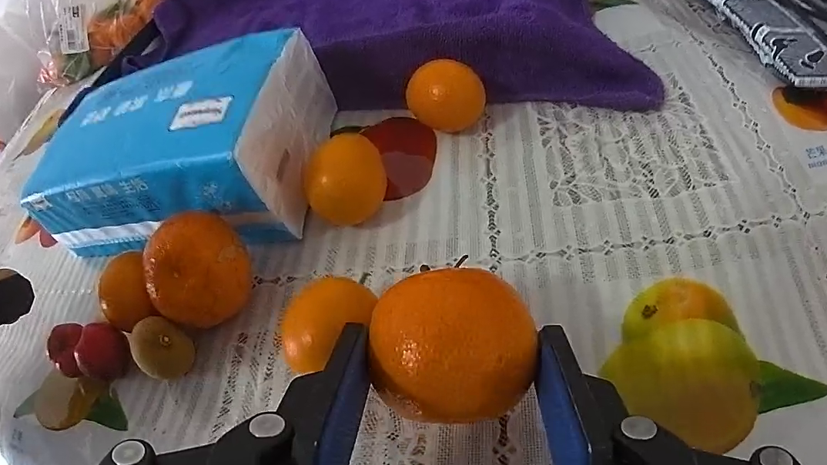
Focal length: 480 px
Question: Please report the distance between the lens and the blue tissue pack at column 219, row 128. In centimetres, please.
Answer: 15.2 cm.

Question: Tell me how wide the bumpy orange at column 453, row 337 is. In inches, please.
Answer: 1.5 in.

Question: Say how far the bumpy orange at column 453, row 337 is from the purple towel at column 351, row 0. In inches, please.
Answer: 12.1 in.

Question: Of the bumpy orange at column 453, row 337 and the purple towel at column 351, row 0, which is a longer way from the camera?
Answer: The purple towel.

